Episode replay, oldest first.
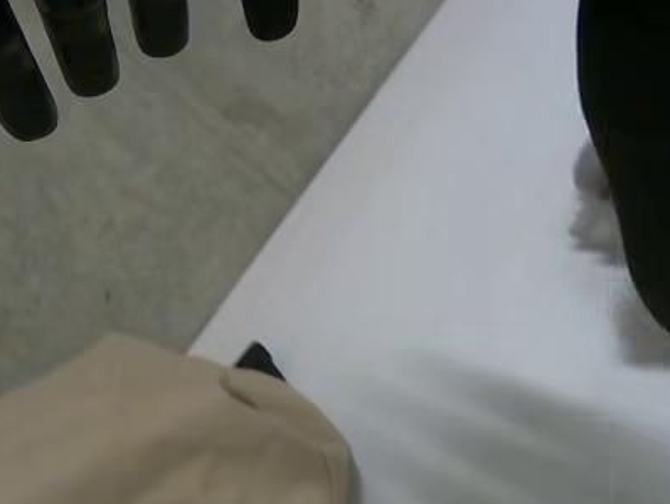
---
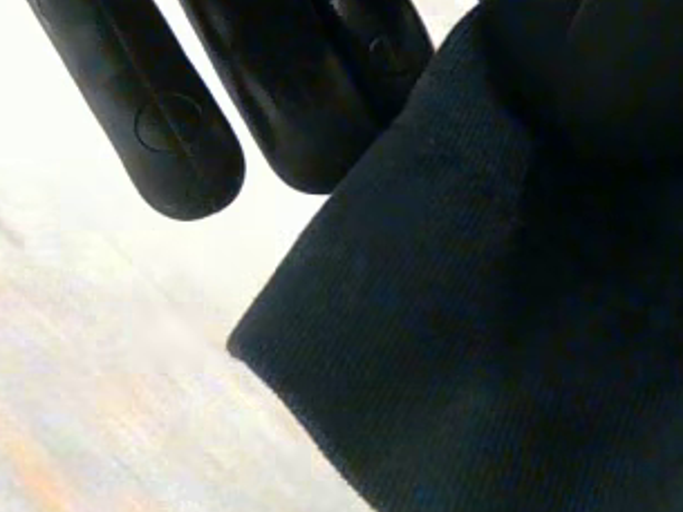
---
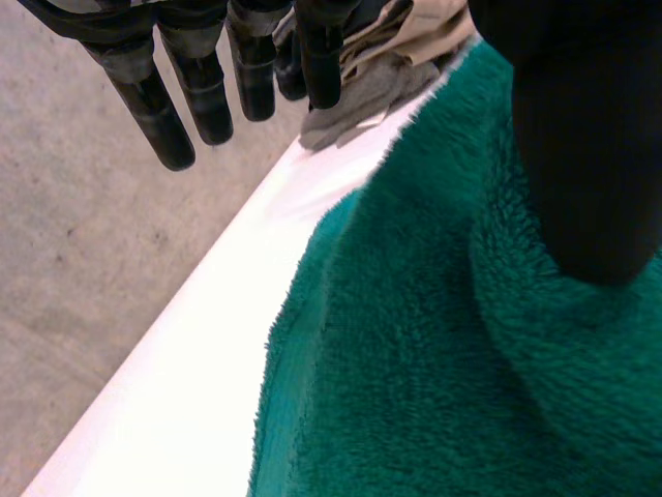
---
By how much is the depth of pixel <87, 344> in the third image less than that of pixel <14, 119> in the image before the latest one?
8.9 cm
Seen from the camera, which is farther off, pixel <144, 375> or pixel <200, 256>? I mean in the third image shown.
pixel <200, 256>
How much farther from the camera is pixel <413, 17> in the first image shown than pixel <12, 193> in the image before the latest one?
15.9 cm
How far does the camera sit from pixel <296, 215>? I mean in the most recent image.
47.3 cm
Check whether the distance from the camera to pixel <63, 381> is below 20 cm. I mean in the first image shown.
no
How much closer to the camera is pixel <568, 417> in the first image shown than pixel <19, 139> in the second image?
36.3 cm
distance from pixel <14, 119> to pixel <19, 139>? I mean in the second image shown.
1.7 cm
